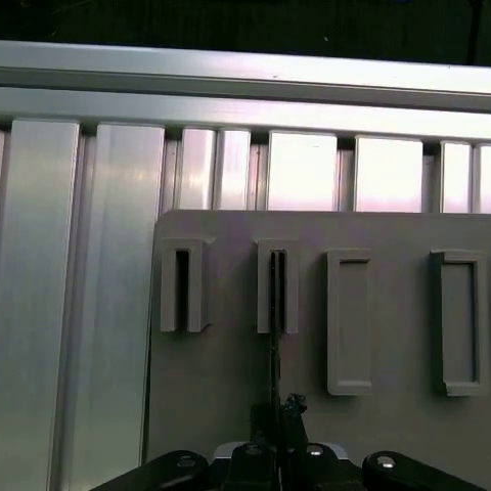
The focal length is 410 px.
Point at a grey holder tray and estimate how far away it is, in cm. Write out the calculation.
Location: (428, 348)
Edges: (361, 460), (365, 214)
Size in pixels = √((365 - 361)² + (460 - 214)²) = 246 px
Actual size ≈ 10.5 cm
Depth = focal length × actual size / size in pixels = 410 × 10.5 / 246 = 17.5 cm
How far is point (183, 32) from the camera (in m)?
1.01
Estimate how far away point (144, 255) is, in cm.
18.0
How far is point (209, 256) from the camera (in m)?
0.17
